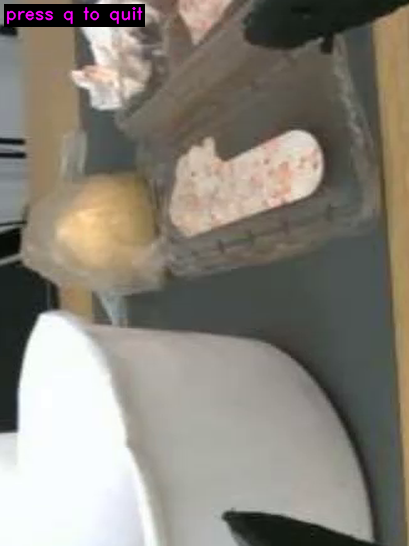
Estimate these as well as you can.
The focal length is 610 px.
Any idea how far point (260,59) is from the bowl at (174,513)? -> approx. 25.5 cm
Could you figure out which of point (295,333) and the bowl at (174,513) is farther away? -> point (295,333)
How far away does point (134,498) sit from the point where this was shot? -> approx. 41.9 cm
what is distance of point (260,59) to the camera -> approx. 36.1 cm
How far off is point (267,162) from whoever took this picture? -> approx. 33.8 cm
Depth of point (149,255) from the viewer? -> approx. 46.4 cm
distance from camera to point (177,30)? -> approx. 43.3 cm
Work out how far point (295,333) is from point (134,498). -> approx. 16.6 cm
